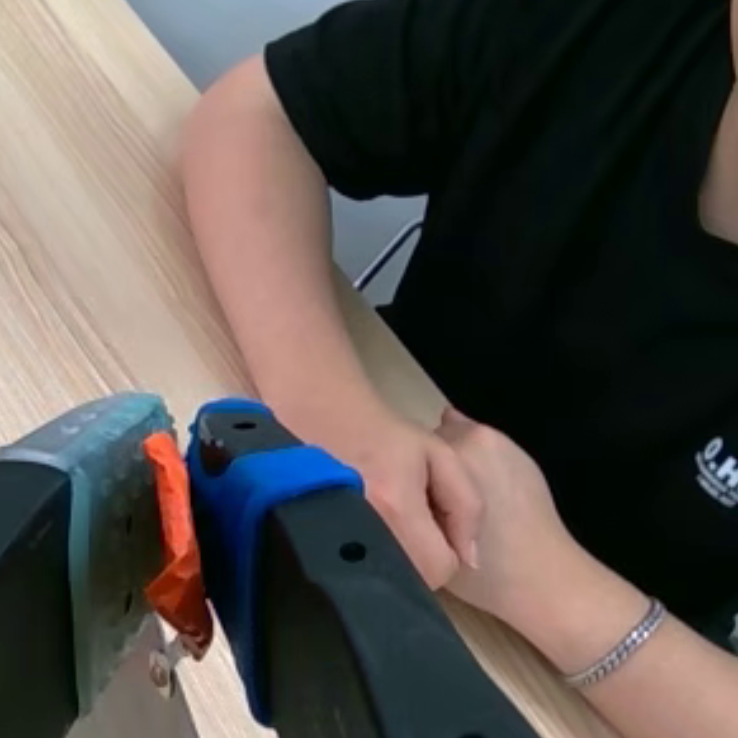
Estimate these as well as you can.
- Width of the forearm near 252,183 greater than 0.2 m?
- no
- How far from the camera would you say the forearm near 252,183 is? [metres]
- 0.602 m from the camera.
